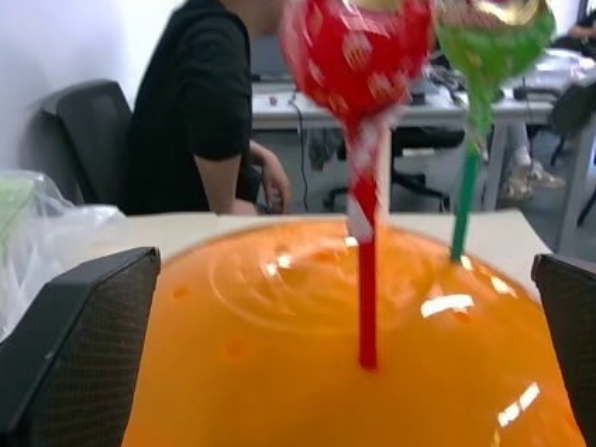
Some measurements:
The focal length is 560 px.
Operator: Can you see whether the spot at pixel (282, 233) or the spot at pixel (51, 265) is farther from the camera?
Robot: I think the spot at pixel (51, 265).
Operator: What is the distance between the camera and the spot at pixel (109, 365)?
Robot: 3.0 in.
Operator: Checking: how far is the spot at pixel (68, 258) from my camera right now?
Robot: Looks like 20.2 in.
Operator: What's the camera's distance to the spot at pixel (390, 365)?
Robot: 5.2 in, roughly.
